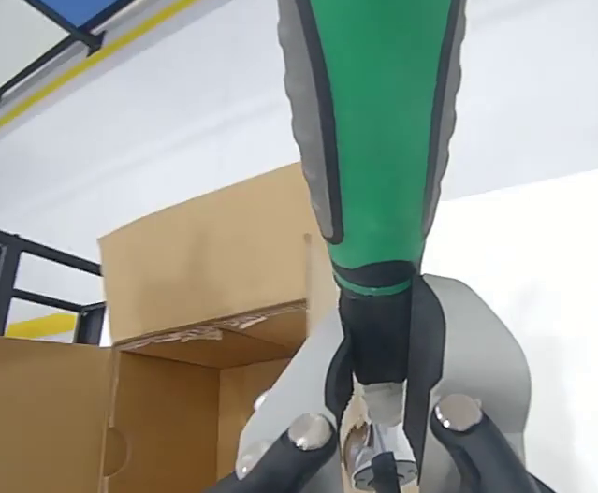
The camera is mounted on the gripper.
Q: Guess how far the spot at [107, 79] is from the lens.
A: 2700 millimeters
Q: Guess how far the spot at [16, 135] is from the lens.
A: 3126 millimeters
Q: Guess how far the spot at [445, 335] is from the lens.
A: 88 millimeters
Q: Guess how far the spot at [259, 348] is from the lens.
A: 523 millimeters
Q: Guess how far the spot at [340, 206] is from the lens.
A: 89 millimeters
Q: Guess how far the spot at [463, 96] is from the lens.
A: 1329 millimeters
